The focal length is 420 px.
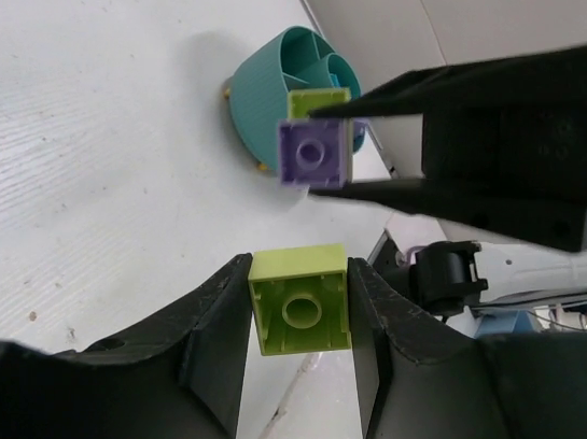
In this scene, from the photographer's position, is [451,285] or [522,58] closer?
[522,58]

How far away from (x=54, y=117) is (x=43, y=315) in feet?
0.481

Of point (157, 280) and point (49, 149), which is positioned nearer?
point (49, 149)

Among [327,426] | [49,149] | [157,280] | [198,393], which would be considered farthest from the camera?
[327,426]

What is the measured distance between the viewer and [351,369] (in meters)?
0.505

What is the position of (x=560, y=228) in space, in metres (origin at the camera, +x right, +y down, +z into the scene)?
(0.113, 0.004, 0.171)

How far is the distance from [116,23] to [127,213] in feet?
0.598

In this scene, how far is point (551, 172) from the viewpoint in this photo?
17.8cm

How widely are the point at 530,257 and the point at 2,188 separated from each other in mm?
504

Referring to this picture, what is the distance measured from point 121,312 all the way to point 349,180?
0.213 meters

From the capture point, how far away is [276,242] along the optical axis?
1.542 feet

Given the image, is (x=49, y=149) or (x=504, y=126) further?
(x=49, y=149)

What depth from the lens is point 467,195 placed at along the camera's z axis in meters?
0.187

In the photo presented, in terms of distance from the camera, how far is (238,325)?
12.2 cm

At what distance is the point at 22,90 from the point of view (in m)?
0.312

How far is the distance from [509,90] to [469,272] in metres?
0.358

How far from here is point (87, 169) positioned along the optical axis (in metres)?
0.333

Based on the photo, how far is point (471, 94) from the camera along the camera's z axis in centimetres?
17.7

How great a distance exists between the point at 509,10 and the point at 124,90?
1.929 feet

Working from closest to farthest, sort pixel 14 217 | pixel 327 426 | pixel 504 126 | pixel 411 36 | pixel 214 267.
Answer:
1. pixel 504 126
2. pixel 14 217
3. pixel 214 267
4. pixel 327 426
5. pixel 411 36

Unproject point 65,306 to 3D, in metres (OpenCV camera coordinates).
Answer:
(-0.156, 0.059, 0.294)

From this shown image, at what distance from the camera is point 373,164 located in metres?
0.697

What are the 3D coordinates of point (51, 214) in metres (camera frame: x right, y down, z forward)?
(-0.170, -0.003, 0.304)
